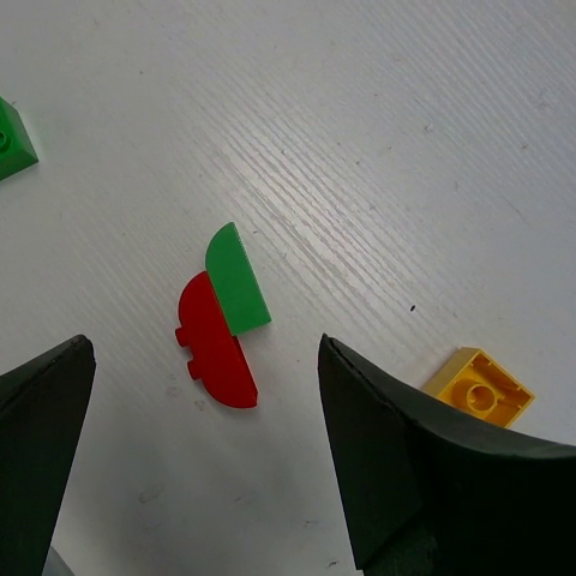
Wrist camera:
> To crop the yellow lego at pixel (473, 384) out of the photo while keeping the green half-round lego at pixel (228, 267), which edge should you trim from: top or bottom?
bottom
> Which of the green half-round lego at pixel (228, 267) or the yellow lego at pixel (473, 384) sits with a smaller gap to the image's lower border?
the yellow lego
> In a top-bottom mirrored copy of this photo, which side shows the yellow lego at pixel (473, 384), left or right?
right
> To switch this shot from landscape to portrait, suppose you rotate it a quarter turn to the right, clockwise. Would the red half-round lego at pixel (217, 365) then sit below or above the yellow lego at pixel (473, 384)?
above
